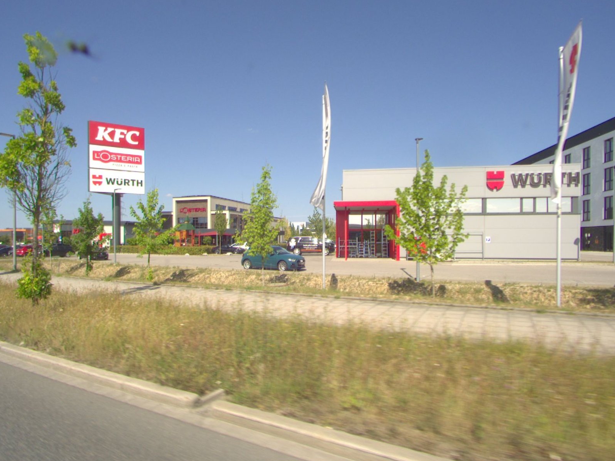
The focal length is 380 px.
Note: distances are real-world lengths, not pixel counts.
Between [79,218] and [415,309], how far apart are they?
23.0 m

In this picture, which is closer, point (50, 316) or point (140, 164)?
point (50, 316)

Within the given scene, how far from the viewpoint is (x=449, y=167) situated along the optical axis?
94.1 feet

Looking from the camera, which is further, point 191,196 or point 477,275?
point 191,196

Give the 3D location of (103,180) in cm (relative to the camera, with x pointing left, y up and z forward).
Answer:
(3157, 752, 5718)

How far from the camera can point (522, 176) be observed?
2824cm

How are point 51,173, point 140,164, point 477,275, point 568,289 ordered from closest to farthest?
point 51,173, point 568,289, point 477,275, point 140,164

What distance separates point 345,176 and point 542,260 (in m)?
15.2

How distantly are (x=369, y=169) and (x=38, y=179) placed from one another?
24.3 metres

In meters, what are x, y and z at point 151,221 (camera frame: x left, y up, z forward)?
(8.50, 0.47, 20.15)

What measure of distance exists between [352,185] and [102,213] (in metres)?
17.9

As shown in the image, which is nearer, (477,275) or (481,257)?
(477,275)

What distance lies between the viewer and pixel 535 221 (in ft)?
92.4

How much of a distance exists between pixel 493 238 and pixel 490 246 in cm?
60

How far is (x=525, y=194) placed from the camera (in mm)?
28262

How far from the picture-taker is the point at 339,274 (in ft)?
62.7

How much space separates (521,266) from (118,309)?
930 inches

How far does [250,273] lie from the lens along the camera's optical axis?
2082 centimetres

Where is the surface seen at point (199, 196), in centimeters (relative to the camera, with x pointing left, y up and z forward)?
(1977, 589, 6808)

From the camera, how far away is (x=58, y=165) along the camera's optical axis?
8.01m

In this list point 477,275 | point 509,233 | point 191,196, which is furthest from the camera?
point 191,196

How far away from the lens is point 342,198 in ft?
113

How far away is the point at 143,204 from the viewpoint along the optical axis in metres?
19.4
